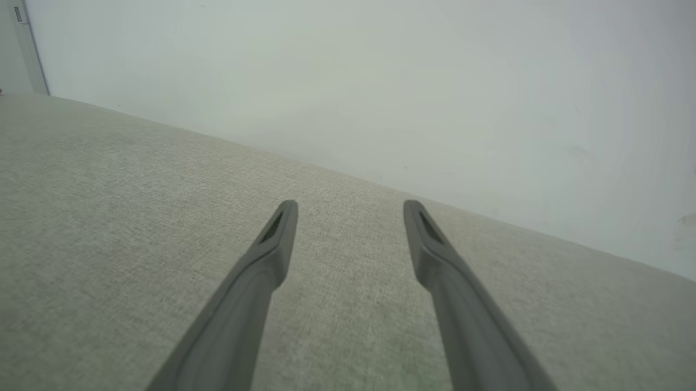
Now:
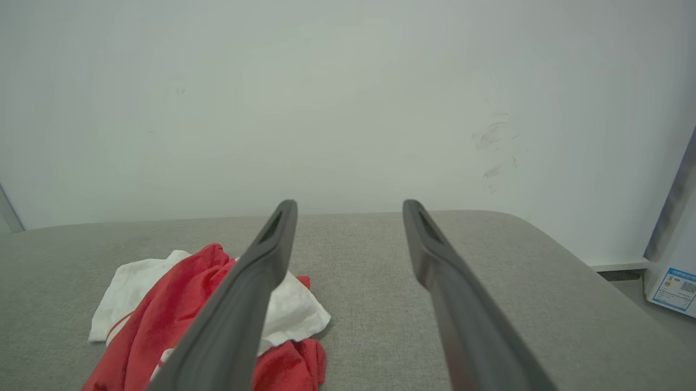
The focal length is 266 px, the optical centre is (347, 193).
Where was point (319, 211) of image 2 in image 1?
[398, 188]
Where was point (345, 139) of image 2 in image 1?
[486, 88]
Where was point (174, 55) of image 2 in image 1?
out of view
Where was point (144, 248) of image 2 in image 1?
[117, 155]
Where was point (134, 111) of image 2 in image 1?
out of view
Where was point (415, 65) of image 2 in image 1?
out of view
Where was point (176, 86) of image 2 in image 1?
out of view
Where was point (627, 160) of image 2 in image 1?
out of view
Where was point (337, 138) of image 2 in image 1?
[474, 83]
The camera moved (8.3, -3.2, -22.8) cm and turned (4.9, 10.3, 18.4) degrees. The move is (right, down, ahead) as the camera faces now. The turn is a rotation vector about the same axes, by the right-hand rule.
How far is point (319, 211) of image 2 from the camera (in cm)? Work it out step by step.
In image 1: (398, 188)
Lens distortion: small
Corrected for the turn = (398, 188) rotated by (-4.9, -10.3, -18.4) degrees = (350, 202)
Disparity in x = 350 − 319 = 31 px
Pixels from centre = 350 − 347 = 3 px
Depth = (focal length × move right − pixels from centre × move ahead) ÷ disparity = (266 × 8.3 − 3 × (-22.8)) ÷ 31 = (2207.8 − (-68.4)) ÷ 31 = 2276.2 ÷ 31 = 73.4 cm
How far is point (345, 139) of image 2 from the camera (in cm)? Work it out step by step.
In image 1: (486, 88)
Lens distortion: small
Corrected for the turn = (486, 88) rotated by (-4.9, -10.3, -18.4) degrees = (395, 91)
Disparity in x = 395 − 345 = 50 px
Pixels from centre = 395 − 347 = 48 px
Depth = (focal length × move right − pixels from centre × move ahead) ÷ disparity = (266 × 8.3 − 48 × (-22.8)) ÷ 50 = (2207.8 − (-1094.4)) ÷ 50 = 3302.2 ÷ 50 = 66.0 cm
